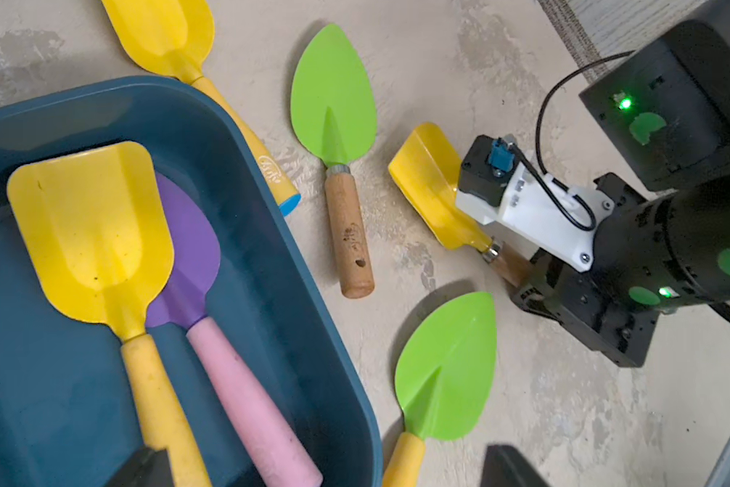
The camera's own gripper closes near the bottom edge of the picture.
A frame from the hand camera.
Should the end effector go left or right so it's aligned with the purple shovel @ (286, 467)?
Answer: left
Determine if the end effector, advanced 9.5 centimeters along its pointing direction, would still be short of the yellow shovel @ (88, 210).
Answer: yes
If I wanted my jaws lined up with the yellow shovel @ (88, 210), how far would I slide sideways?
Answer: 12.9 centimeters left
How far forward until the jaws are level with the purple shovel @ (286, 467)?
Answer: approx. 9.7 centimeters
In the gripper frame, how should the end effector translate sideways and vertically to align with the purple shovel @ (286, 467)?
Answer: 2.1 centimeters left; 13.6 centimeters down
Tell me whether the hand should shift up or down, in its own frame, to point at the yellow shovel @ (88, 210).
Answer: down
